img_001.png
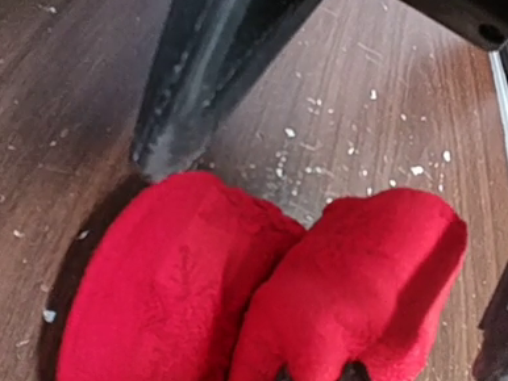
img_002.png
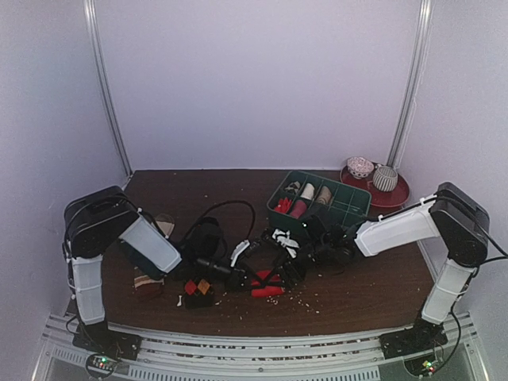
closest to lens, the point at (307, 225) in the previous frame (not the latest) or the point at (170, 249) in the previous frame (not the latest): the point at (170, 249) in the previous frame (not the latest)
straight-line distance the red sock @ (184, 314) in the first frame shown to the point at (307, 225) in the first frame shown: 0.06 m
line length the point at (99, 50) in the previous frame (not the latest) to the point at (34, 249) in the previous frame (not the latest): 0.07 m
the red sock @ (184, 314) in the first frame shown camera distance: 0.10 m
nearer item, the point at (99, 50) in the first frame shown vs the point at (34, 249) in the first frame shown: the point at (34, 249) in the first frame shown
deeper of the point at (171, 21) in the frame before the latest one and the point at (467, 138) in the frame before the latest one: the point at (467, 138) in the frame before the latest one
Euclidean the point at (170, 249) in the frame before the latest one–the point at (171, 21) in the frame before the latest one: 0.05 m
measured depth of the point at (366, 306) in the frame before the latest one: 0.09 m
